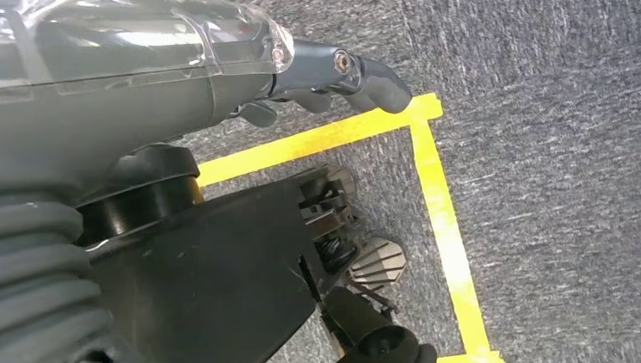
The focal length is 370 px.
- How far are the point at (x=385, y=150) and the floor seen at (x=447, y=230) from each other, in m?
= 0.047
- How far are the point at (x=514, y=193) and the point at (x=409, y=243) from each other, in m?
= 0.051
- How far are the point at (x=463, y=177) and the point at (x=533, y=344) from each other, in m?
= 0.083
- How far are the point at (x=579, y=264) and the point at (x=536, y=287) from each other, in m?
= 0.020
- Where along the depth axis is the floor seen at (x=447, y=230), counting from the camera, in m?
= 0.170
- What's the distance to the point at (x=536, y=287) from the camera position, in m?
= 0.162
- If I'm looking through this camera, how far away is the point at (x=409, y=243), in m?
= 0.176
